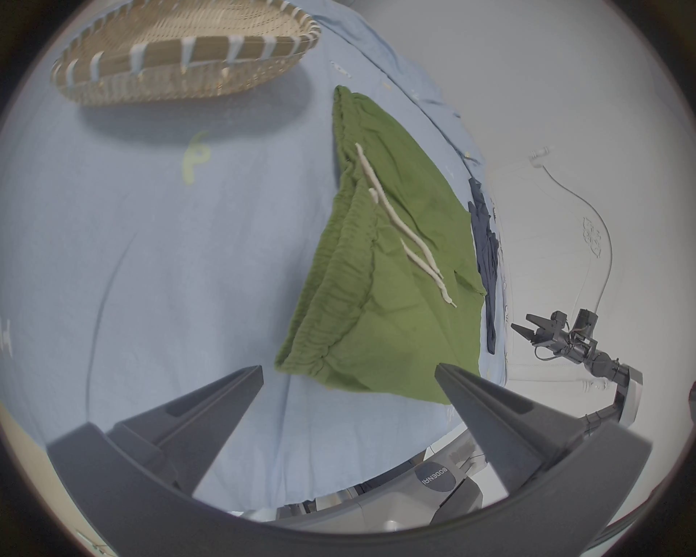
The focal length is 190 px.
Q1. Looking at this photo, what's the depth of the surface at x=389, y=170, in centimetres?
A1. 21.1 centimetres

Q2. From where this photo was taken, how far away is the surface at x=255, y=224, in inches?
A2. 5.1 inches

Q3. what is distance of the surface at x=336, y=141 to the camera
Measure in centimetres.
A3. 17.6 centimetres

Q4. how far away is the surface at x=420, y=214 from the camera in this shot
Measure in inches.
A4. 9.7 inches

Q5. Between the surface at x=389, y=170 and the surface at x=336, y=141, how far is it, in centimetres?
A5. 7.4 centimetres

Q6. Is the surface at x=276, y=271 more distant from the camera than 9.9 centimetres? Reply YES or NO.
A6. YES

